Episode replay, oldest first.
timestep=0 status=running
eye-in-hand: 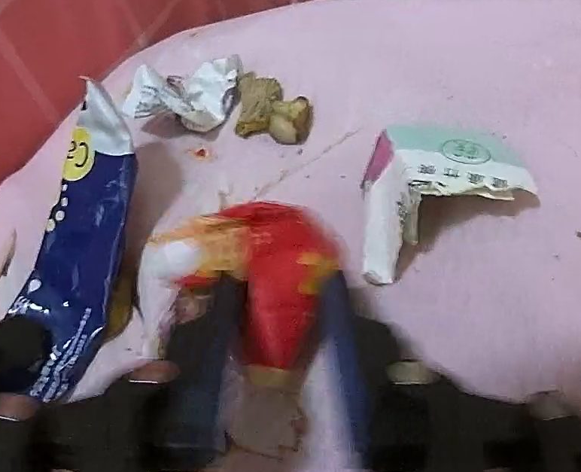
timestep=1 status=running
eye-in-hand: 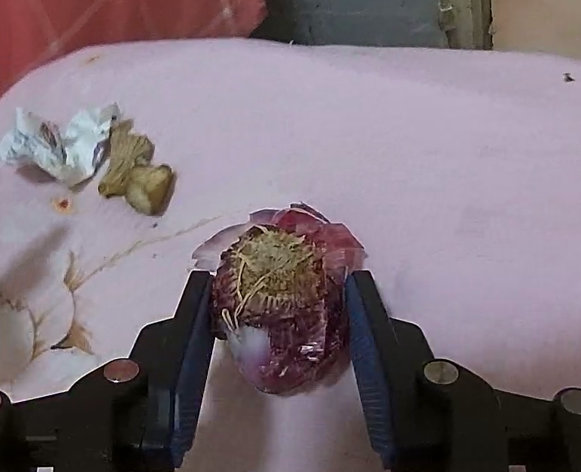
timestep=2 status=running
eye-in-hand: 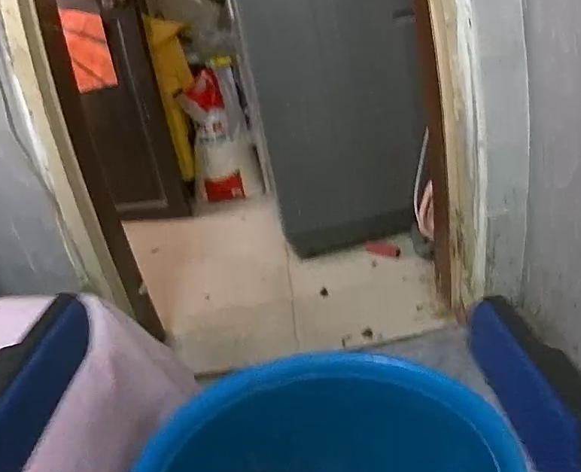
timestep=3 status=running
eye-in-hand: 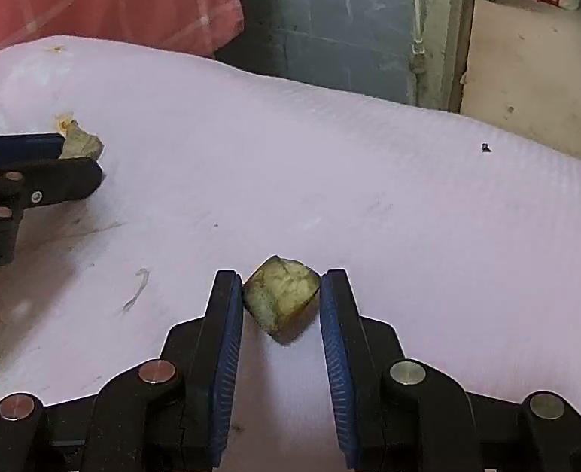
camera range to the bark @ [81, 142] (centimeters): 20
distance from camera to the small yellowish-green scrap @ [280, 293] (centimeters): 13
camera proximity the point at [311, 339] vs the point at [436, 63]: point at [311, 339]
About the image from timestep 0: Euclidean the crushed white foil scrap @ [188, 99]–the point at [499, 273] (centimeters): 16
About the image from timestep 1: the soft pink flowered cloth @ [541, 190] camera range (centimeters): 13
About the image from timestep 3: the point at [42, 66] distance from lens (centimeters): 24
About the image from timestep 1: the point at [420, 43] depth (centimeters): 61
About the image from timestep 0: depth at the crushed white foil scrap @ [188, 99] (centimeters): 21
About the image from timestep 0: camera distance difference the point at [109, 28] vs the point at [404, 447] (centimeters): 25
